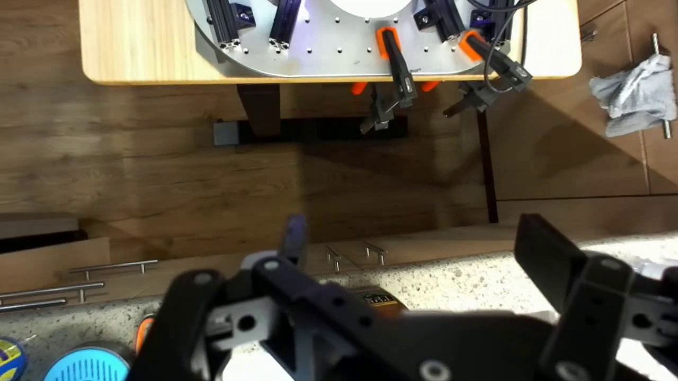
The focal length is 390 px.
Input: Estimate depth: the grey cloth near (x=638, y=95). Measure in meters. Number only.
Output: 0.752
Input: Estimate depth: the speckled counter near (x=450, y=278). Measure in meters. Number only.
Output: 0.576
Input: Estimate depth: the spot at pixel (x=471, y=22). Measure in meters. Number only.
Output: 0.532
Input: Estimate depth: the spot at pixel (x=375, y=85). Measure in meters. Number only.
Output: 0.578
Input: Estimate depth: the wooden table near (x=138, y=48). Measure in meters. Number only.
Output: 0.477
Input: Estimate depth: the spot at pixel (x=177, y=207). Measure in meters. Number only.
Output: 1.360
